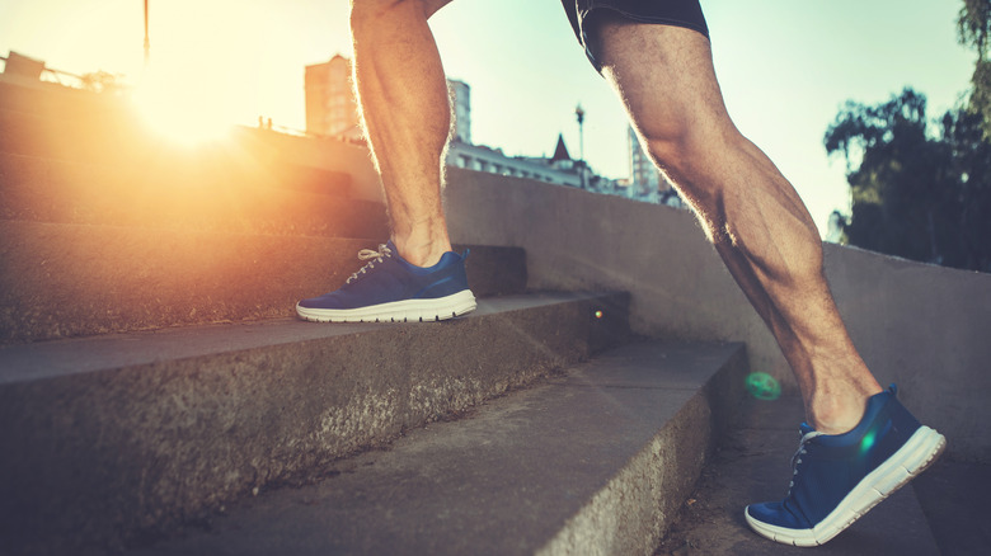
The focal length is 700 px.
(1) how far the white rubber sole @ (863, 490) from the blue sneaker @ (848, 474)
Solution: about 0.028 m
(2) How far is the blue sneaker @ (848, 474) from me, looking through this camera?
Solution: about 1.000 m
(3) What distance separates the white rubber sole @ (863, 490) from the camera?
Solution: about 0.991 m
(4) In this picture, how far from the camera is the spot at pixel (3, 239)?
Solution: about 0.945 m
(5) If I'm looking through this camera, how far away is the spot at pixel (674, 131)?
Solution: about 1.087 m
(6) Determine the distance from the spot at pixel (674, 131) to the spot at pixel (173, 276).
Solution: about 0.830 m
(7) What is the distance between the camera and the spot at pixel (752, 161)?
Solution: about 1.071 m
